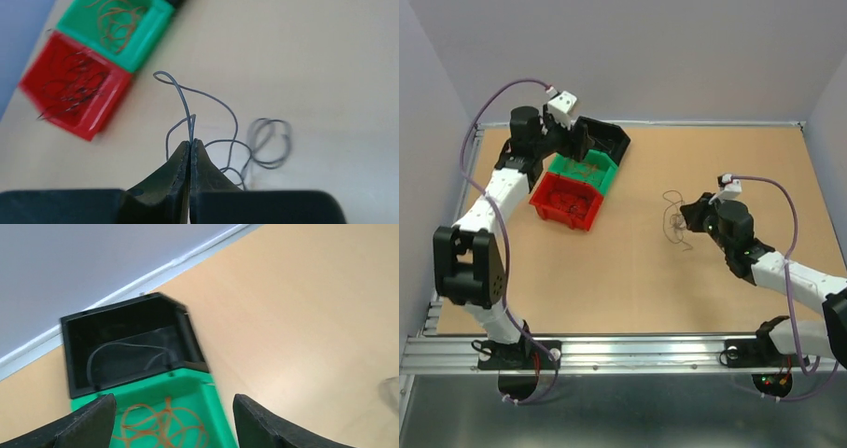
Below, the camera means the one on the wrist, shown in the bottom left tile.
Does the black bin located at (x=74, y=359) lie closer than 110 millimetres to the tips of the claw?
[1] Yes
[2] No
[2] No
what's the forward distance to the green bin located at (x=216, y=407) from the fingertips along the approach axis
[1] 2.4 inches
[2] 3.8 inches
[2] 3.8 inches
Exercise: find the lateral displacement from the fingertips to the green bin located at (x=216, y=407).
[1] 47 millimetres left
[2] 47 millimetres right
[2] 47 millimetres right
